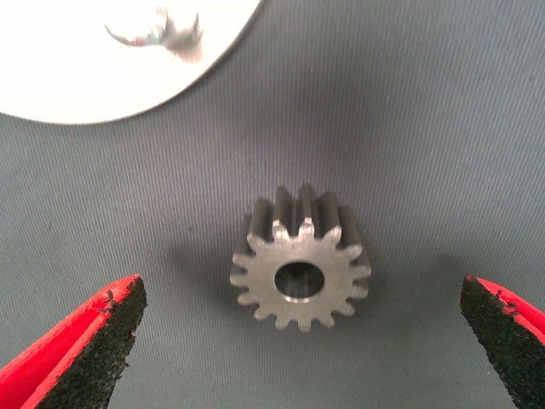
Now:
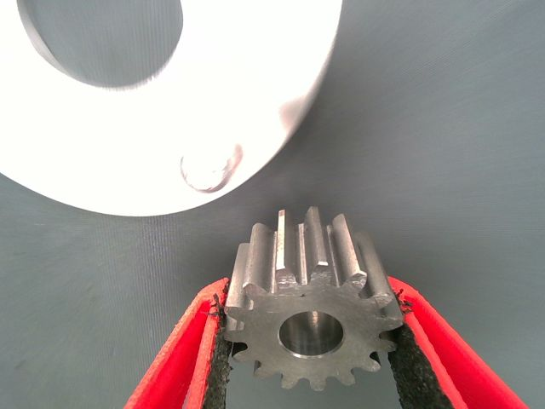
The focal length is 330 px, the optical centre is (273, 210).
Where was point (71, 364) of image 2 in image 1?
[44, 315]
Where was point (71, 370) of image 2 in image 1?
[46, 322]
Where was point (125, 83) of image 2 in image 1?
out of view
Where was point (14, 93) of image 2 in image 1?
out of view
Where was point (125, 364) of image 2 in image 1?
hidden
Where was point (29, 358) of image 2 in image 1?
out of view
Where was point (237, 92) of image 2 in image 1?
out of view
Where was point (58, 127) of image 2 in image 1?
out of view
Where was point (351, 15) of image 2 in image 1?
out of view
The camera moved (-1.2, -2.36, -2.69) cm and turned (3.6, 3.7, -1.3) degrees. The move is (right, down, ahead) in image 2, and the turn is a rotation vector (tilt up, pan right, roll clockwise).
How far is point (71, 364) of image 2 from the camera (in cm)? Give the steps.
In image 1: (44, 315)
Lens distortion: small
Corrected for the turn = (44, 315) rotated by (-3.6, -3.7, 1.3) degrees = (2, 338)
Disparity in x = 2 - 71 = -69 px
Pixels from centre = 2 - 273 = -271 px
Depth = (focal length · move right - pixels from centre · move ahead) / disparity = (330 · (-1.2) - (-271) · (-2.69)) / (-69) = (-396 - 728.99) / (-69) = -1124.99 / (-69) = 16.3 cm
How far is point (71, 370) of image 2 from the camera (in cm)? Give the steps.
In image 1: (46, 322)
Lens distortion: small
Corrected for the turn = (46, 322) rotated by (-3.6, -3.7, 1.3) degrees = (4, 346)
Disparity in x = 4 - 71 = -67 px
Pixels from centre = 4 - 273 = -269 px
Depth = (focal length · move right - pixels from centre · move ahead) / disparity = (330 · (-1.2) - (-269) · (-2.69)) / (-67) = (-396 - 723.61) / (-67) = -1119.61 / (-67) = 16.7 cm
